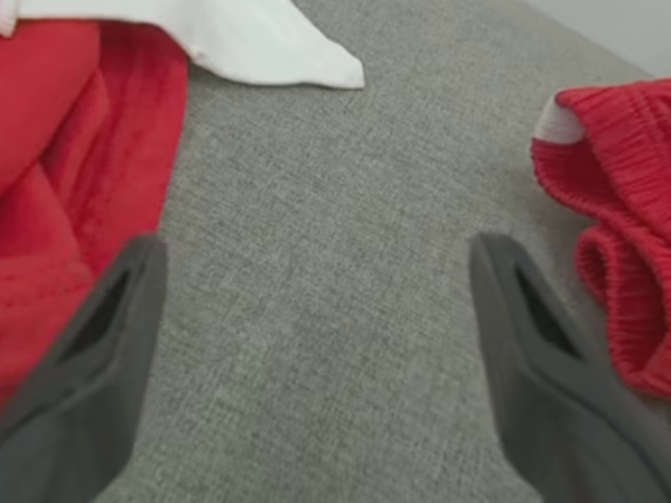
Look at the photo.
- Check the photo: how much farther is pixel (298, 7) than pixel (196, 497)?
- ~118 mm
- Along the viewing direction, how far away is pixel (598, 162)?
- ~207 mm
- Estimate how far from the lens pixel (382, 464) is.
- ~157 mm
